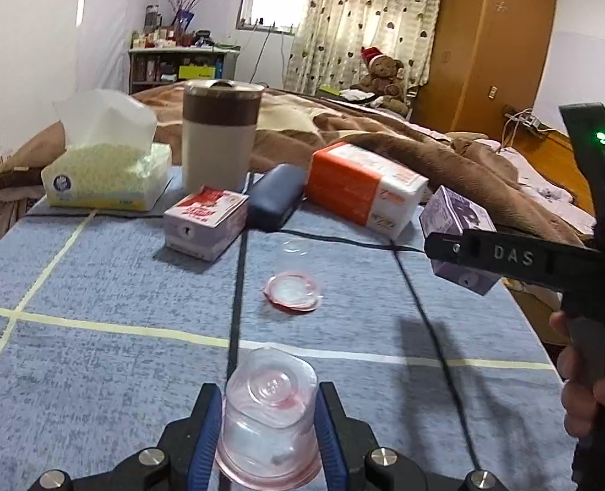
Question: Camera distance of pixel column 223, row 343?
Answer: Its depth is about 20.8 centimeters.

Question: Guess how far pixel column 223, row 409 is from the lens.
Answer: That's 11.0 centimeters.

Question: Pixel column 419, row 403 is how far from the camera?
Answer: Maybe 20.1 centimeters.

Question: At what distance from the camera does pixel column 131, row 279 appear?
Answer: Depth: 23.9 centimeters.

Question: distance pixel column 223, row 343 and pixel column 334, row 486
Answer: Straight line: 15.3 centimeters.

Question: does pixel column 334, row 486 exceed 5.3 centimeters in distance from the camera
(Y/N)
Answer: Y

